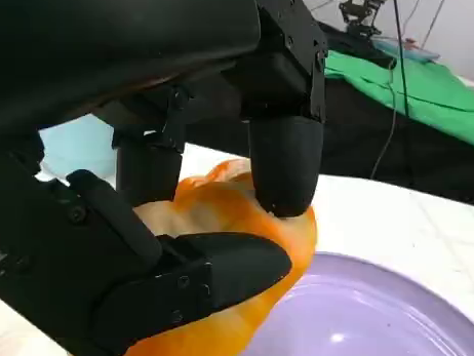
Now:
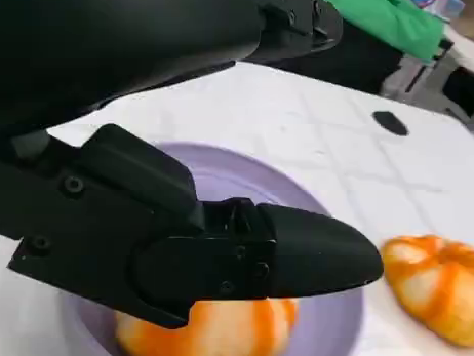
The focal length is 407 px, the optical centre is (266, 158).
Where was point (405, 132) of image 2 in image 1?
out of view
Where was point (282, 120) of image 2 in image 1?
[411, 236]
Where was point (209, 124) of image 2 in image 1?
[341, 237]
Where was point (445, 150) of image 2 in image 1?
out of view
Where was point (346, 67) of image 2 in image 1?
[462, 185]
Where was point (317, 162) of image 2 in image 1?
[457, 281]
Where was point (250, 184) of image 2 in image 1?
[395, 299]
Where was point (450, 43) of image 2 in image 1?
out of view
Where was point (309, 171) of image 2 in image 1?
[450, 291]
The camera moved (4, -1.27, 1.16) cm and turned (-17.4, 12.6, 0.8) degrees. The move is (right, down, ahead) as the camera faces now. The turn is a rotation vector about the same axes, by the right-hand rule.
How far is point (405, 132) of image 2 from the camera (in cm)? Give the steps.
Match in image 1: out of view, so can't triangulate
Depth by eye ≈ 57.7 cm
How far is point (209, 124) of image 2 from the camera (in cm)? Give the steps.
Match in image 1: (341, 237)
Lens distortion: small
Corrected for the turn = (341, 237) rotated by (17.4, -12.6, -0.8) degrees = (250, 111)
Parallax in x = 250 − 209 = 41 px
Pixels from centre = 250 − 266 = -16 px
Depth = (focal length × move right − pixels from centre × move ahead) / parallax = (407 × 4 − (-16) × 1.16) / 41 = (1628 − (-18.56)) / 41 = 1646.56 / 41 = 40.2 cm
